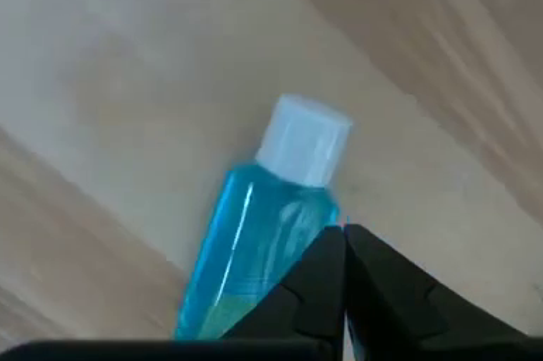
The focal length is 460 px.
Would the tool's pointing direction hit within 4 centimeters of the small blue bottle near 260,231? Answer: Yep
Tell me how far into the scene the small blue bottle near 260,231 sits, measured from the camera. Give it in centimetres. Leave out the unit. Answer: 14.7
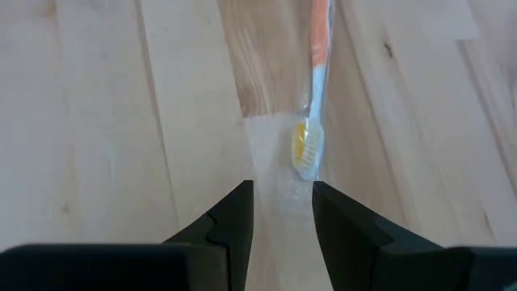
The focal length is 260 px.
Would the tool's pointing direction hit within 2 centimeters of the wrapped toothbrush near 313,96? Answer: Nope
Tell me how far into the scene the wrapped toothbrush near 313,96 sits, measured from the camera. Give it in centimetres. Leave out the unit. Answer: 15.4
